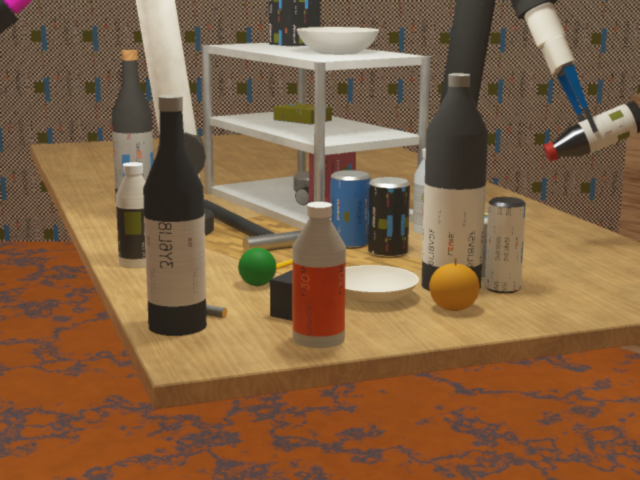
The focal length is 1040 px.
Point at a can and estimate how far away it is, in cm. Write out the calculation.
Location: (350, 207)
Endpoints: (348, 248), (350, 170)
Size in the image = √((350 − 348)² + (248 − 170)²) = 78 px
Physical size ≈ 13.0 cm
Depth = focal length × physical size / size in the image = 1040 × 13.0 / 78 = 173.3 cm
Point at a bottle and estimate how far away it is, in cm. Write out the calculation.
Location: (174, 231)
Endpoints: (170, 95), (177, 335)
Size in the image = √((177 − 170)² + (335 − 95)²) = 240 px
Physical size ≈ 30.3 cm
Depth = focal length × physical size / size in the image = 1040 × 30.3 / 240 = 131.3 cm
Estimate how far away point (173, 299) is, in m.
1.313
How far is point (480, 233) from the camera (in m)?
1.493
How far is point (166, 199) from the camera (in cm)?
128.0
